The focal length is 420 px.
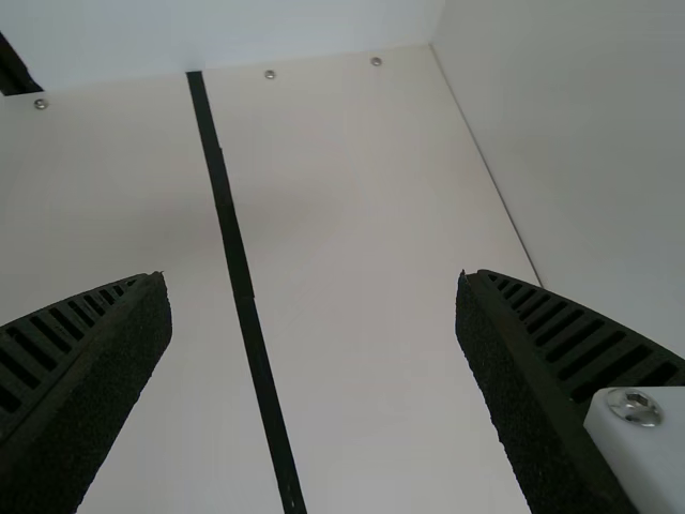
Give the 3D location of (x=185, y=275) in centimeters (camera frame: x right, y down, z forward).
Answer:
(-15.5, 1.9, 41.2)

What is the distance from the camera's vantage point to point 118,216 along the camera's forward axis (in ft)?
1.393

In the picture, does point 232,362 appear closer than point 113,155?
Yes

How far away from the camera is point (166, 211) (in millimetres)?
433

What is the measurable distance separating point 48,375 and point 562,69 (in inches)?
16.94

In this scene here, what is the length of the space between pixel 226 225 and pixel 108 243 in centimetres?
11.5

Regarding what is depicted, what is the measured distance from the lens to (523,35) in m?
0.405

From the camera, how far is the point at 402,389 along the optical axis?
0.401 m

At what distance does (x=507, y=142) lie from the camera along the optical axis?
0.463 meters

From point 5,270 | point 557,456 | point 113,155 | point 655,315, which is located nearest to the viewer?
point 557,456

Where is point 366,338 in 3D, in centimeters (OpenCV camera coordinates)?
(2.3, 8.1, 41.4)

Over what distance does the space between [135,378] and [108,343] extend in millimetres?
15

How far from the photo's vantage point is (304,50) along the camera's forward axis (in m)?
0.521

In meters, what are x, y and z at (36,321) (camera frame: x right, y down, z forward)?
(-0.063, 0.014, 0.086)

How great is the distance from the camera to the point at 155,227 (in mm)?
426

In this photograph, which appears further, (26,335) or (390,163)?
(390,163)

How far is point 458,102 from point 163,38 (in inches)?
13.97

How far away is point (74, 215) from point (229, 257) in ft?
0.529

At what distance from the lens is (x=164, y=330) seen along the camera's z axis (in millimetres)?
113

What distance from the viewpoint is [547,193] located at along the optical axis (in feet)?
1.388

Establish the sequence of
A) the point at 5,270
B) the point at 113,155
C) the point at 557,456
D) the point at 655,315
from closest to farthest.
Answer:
1. the point at 557,456
2. the point at 655,315
3. the point at 5,270
4. the point at 113,155

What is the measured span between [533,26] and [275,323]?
37.3 cm
